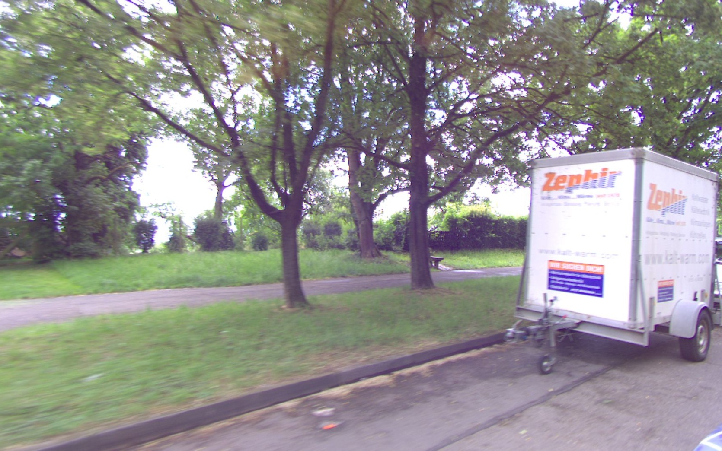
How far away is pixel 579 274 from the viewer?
5102mm

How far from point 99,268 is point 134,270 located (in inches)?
66.8

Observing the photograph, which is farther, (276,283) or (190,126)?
(276,283)

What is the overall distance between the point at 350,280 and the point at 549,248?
8.45 m

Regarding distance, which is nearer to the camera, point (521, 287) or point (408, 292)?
point (521, 287)

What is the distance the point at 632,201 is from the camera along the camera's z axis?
4645 millimetres

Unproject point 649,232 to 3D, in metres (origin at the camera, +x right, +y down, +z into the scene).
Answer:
(3.19, 0.07, 4.68)

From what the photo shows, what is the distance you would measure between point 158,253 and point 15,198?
16.2 feet

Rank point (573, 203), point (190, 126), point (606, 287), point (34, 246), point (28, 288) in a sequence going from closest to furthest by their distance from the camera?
point (606, 287) → point (573, 203) → point (190, 126) → point (28, 288) → point (34, 246)

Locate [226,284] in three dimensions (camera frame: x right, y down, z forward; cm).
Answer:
(-384, 164, 1236)

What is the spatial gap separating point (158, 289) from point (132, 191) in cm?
1811

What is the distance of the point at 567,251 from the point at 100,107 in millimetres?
7468

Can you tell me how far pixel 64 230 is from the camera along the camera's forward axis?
17.1 m

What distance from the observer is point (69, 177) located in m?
16.7

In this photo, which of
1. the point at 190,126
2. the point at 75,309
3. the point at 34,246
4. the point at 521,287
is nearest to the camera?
the point at 521,287

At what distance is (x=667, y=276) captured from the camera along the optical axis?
4.98 metres

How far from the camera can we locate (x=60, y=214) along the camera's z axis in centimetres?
1665

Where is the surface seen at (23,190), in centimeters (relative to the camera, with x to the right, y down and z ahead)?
(-1096, -109, 1422)

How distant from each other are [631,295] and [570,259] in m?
0.77

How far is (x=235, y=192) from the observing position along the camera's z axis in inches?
944

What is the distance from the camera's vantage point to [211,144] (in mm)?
9329

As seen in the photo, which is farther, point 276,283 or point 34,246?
point 34,246

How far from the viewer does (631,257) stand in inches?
183
